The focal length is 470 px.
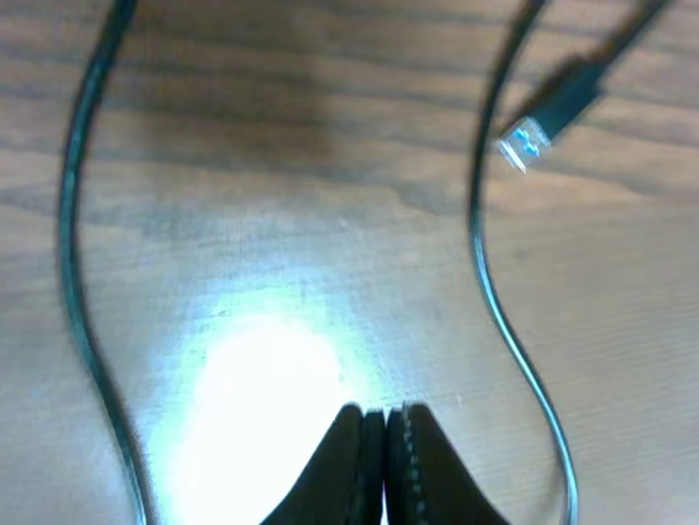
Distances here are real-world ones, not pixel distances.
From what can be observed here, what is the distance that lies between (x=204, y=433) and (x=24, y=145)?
0.10 meters

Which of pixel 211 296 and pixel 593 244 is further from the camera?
pixel 593 244

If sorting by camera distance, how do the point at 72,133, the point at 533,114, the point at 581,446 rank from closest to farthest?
1. the point at 72,133
2. the point at 533,114
3. the point at 581,446

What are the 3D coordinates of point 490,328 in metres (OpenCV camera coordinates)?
(0.054, 0.026, 0.179)

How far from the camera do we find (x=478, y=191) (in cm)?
16.3

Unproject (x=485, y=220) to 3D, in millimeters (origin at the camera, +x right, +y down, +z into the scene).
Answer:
(49, -15, 168)

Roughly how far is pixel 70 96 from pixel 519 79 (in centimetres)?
13.6

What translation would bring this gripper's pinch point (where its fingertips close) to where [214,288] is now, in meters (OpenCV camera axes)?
(-0.049, -0.026, 0.058)

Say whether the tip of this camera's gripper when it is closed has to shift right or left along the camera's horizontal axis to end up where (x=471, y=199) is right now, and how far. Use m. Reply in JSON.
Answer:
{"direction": "right", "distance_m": 0.037}

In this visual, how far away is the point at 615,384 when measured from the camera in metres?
0.20

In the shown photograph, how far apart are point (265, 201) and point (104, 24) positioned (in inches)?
2.45

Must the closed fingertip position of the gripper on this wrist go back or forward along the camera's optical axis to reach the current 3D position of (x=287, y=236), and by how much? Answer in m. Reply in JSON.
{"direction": "forward", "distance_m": 0.059}

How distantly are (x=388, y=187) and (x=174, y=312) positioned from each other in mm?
79

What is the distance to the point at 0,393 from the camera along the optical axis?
0.485 ft

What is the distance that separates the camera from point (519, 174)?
0.17m

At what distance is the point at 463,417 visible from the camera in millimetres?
188

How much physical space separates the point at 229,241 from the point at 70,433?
0.08 metres

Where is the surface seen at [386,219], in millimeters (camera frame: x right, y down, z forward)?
(13, -14, 160)

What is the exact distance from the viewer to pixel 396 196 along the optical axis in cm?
15.8

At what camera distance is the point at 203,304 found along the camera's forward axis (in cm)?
15.4

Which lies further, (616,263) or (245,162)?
(616,263)

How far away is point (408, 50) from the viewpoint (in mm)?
147

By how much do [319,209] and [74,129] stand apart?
71mm

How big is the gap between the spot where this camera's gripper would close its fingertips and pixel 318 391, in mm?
78

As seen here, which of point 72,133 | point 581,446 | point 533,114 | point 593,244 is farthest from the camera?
point 581,446

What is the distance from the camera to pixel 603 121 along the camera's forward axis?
16.8 cm
